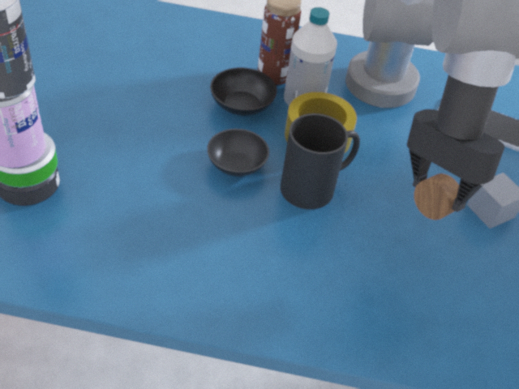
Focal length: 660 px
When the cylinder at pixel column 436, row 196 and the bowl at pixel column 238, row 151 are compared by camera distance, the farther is the bowl.
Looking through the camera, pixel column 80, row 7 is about 122.5 cm away.
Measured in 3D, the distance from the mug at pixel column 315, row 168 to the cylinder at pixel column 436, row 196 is 16.8 cm.
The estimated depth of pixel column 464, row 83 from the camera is 70.0 cm.
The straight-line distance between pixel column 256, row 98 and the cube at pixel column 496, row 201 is 41.4 cm.
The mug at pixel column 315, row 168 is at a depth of 87.7 cm.
